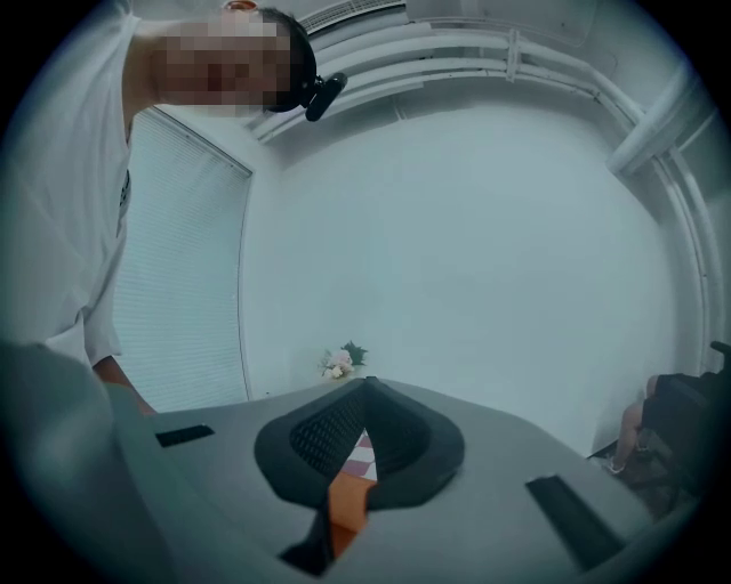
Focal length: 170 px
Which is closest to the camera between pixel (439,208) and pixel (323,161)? It's pixel (439,208).
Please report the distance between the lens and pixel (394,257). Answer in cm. I'd say 87.5 cm.
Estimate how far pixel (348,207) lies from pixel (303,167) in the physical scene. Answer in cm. Straight line: 67.4 cm.
